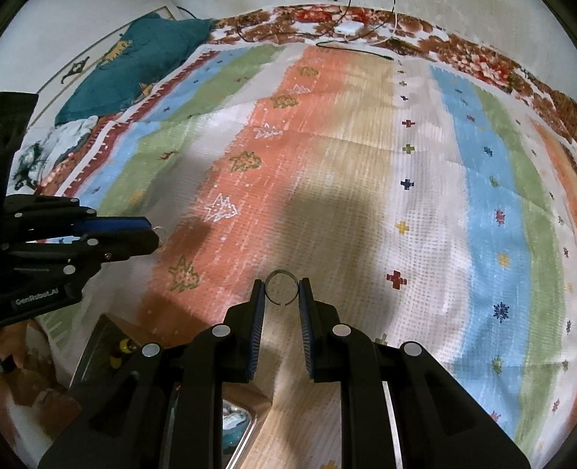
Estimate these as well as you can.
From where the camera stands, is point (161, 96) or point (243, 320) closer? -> point (243, 320)
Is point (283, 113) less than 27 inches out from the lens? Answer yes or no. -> Yes
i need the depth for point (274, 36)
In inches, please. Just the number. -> 20.8
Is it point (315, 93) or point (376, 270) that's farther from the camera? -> point (315, 93)
